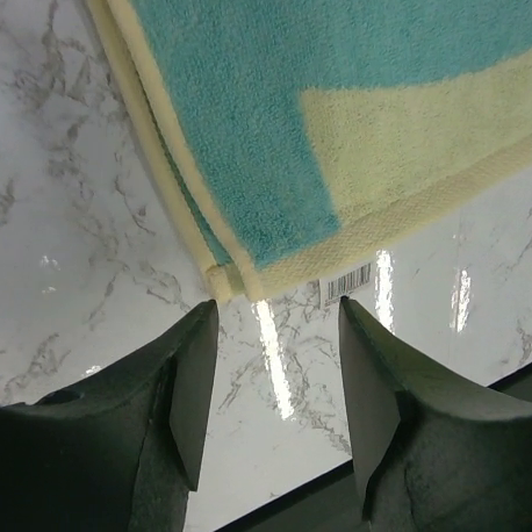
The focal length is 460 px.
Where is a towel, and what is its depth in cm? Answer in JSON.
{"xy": [316, 114], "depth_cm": 15.7}
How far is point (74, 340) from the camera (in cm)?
16.7
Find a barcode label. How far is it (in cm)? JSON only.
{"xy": [337, 287], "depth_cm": 21.0}
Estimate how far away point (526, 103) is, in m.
0.197
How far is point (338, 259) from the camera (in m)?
0.189
